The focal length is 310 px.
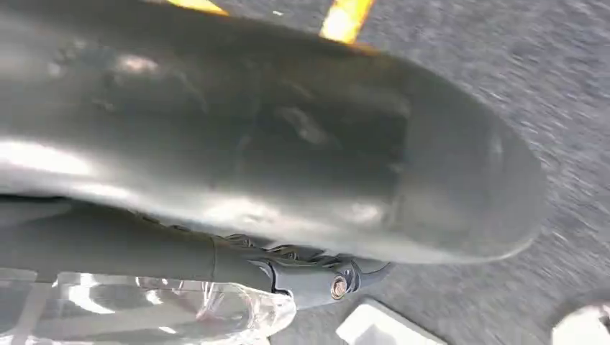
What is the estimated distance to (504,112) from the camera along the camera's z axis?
487 mm

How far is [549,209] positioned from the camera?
0.523 metres

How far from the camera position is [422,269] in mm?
691
